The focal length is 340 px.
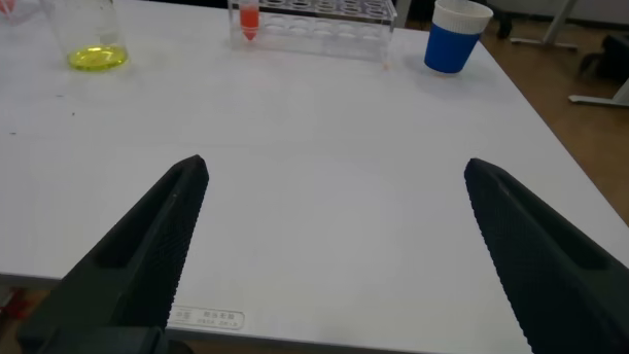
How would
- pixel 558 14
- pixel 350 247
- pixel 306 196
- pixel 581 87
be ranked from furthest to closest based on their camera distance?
pixel 558 14
pixel 581 87
pixel 306 196
pixel 350 247

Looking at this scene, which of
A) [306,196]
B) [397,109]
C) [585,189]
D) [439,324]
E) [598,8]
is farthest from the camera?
[598,8]

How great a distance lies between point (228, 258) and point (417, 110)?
11.98 inches

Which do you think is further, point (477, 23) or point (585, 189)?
point (477, 23)

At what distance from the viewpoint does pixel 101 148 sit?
324 mm

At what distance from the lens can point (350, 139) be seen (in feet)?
1.227

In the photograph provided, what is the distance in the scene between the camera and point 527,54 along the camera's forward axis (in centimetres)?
256.9

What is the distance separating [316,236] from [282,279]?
0.048 metres

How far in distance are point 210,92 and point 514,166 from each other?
1.194 feet

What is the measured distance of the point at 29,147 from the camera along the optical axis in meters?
0.316

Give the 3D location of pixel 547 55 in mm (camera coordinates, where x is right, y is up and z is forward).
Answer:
(1798, 942, 2590)

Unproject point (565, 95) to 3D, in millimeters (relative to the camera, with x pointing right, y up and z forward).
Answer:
(1603, 522, 2135)

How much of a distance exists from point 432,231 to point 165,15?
22.39 inches

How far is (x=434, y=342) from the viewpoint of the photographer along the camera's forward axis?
0.724ft

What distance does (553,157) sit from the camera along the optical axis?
383 mm

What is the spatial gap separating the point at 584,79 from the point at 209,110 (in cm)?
285.4

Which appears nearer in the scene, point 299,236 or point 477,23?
point 299,236

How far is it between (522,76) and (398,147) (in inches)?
94.31

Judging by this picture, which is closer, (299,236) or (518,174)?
(299,236)

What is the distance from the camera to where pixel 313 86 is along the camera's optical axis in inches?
17.73

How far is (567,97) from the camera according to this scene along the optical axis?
6.932ft

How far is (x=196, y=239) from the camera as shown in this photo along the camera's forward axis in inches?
10.23

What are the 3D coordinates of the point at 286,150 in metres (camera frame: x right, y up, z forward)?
(-0.029, 0.027, 0.349)
